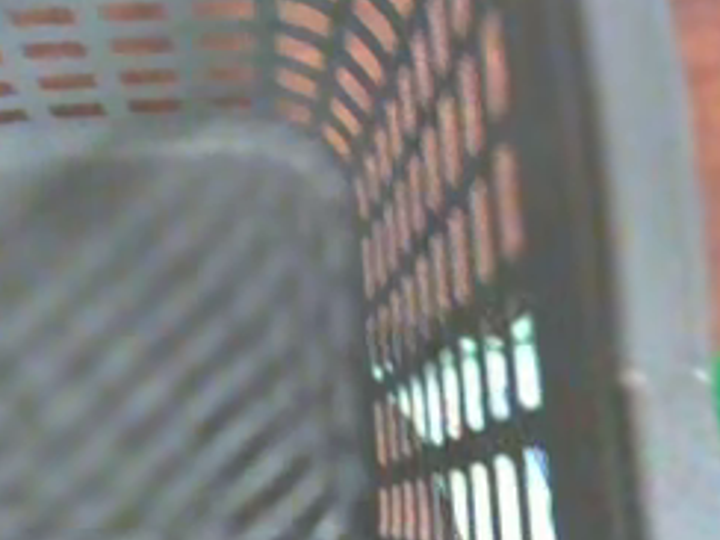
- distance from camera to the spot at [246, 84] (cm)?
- 43.1 centimeters.
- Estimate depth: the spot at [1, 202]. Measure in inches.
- Depth: 17.2 inches.
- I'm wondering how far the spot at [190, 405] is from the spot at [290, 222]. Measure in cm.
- It comes to 9.6 centimeters.
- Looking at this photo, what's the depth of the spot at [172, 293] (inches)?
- It's about 17.0 inches away.
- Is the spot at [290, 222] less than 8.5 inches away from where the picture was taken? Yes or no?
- no
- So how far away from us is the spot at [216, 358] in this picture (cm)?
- 42.7 centimeters, roughly.
